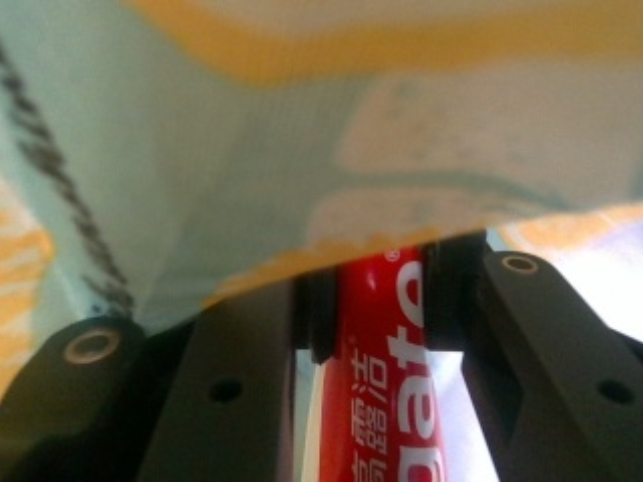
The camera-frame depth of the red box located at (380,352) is 8 cm.
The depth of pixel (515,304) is 7 cm.
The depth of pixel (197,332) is 7 cm.
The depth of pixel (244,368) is 6 cm.
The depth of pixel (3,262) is 13 cm.
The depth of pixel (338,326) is 9 cm.
